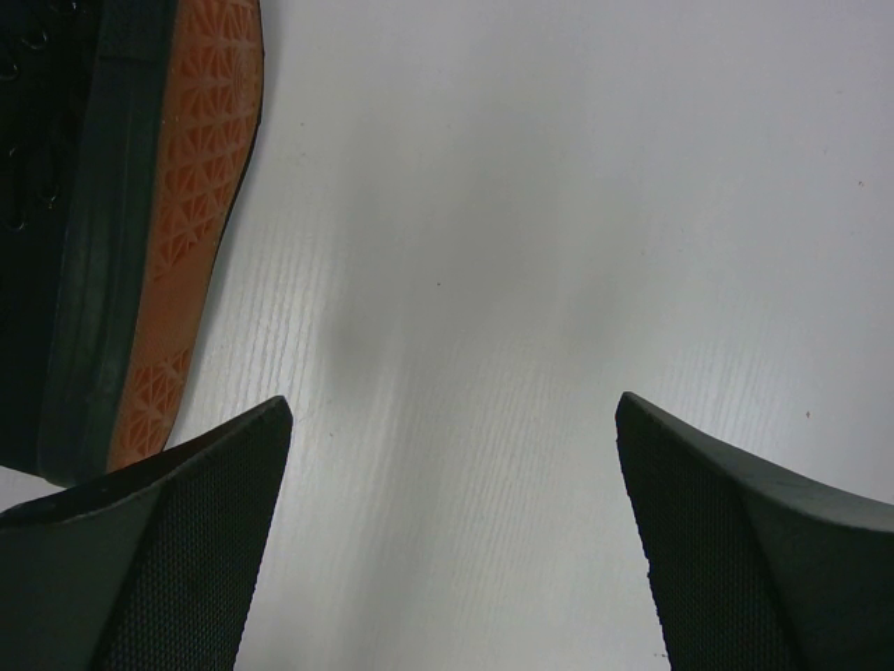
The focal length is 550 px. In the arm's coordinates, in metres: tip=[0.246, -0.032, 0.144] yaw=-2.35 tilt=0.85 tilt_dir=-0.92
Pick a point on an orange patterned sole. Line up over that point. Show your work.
Orange patterned sole: at (215, 69)
Where the gripper would land: (411, 365)
Offset right in the image ≈ -0.077 m
Offset up in the image ≈ 0.116 m
Image right, in the arm's axes = (cos(yaw), sin(yaw)) = (cos(-2.35), sin(-2.35)) = (-0.703, -0.711)
Image up, in the arm's axes = (-sin(yaw), cos(yaw)) = (0.711, -0.703)
Move = offset right * image right + offset up * image up = -0.077 * (-0.703, -0.711) + 0.116 * (0.711, -0.703) = (0.137, -0.027) m
Goal = tip + move = (0.246, -0.032) + (0.137, -0.027) = (0.383, -0.059) m
Distance to move = sqrt(0.137^2 + (-0.027)^2) = 0.140 m
Lined up to begin with (within 0.02 m)? 0.140 >= 0.02, so no
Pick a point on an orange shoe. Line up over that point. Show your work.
Orange shoe: at (159, 136)
Where the gripper would land: (411, 365)
Offset right in the image ≈ -0.089 m
Offset up in the image ≈ 0.085 m
Image right, in the arm's axes = (cos(yaw), sin(yaw)) = (cos(-2.35), sin(-2.35)) = (-0.703, -0.711)
Image up, in the arm's axes = (-sin(yaw), cos(yaw)) = (0.711, -0.703)
Move = offset right * image right + offset up * image up = -0.089 * (-0.703, -0.711) + 0.085 * (0.711, -0.703) = (0.123, 0.004) m
Goal = tip + move = (0.246, -0.032) + (0.123, 0.004) = (0.369, -0.028) m
Distance to move = sqrt(0.123^2 + 0.004^2) = 0.123 m
Lined up to begin with (within 0.02 m)? 0.123 >= 0.02, so no
